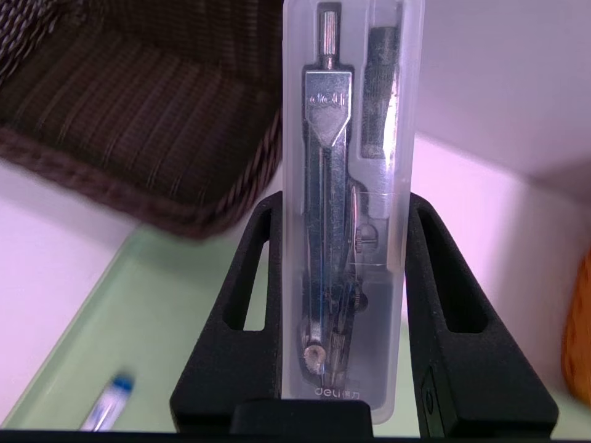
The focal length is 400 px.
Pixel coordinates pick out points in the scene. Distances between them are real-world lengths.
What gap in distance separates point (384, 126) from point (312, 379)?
2.90 inches

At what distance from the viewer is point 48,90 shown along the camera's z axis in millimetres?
340

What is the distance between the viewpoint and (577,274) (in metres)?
0.311

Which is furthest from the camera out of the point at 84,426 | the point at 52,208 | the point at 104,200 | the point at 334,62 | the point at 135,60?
the point at 135,60

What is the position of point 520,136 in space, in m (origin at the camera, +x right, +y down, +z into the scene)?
(0.174, -0.066, 0.304)

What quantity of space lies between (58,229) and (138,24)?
18.9 centimetres

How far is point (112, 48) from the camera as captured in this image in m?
0.359

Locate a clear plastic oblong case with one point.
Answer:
(346, 202)

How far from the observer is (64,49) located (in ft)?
1.167

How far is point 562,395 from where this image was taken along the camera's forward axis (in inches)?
10.68

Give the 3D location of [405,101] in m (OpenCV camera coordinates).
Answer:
(0.028, -0.030, 0.099)

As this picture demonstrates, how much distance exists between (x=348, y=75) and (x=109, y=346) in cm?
25.8

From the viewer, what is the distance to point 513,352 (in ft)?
0.227

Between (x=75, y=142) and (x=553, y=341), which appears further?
(x=75, y=142)

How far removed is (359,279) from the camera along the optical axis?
108mm

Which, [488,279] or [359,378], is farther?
[488,279]

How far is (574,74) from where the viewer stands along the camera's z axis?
241 millimetres

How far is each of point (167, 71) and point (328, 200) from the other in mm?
303
